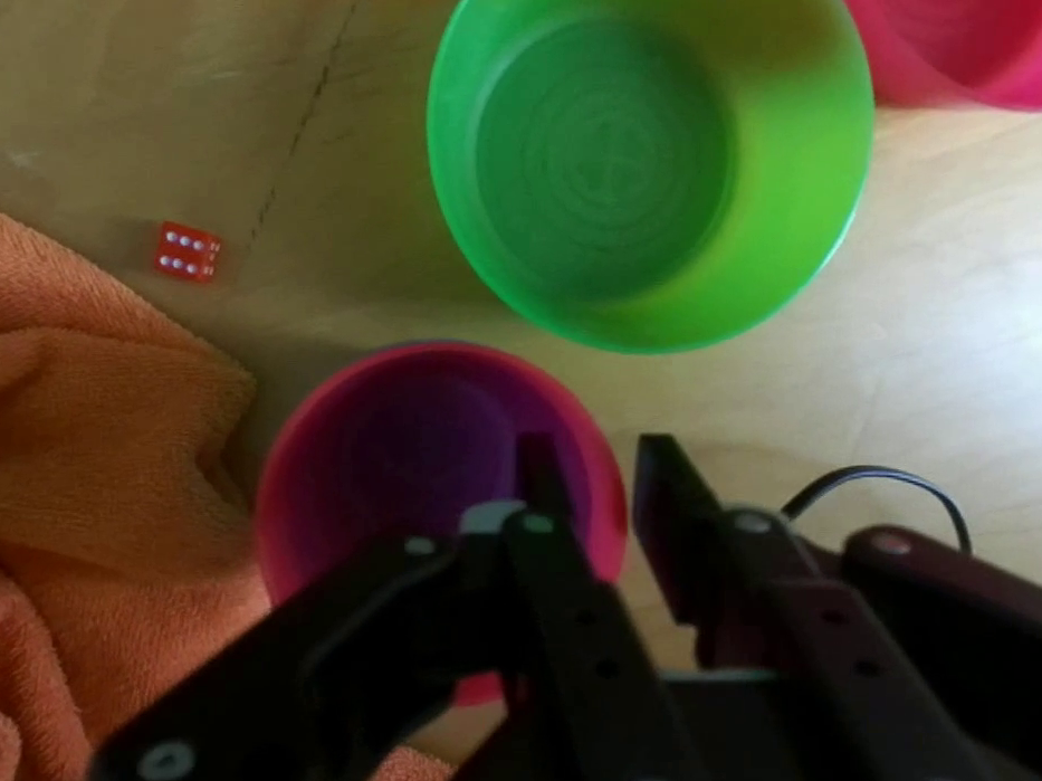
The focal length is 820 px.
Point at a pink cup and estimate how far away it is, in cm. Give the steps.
Pixel: (392, 450)
Edge pixels: (261, 478), (612, 455)
Span in the image = √((612 - 261)² + (478 - 455)²) = 352 px
Real span ≈ 7.5 cm
Distance = focal length × real span / span in the image = 820 × 7.5 / 352 = 17.5 cm
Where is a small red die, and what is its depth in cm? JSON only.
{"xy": [189, 247], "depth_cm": 24.2}
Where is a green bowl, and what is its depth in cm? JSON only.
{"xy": [650, 124], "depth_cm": 25.9}
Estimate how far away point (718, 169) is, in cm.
26.2
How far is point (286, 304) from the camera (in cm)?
26.0
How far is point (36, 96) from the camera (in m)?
0.25
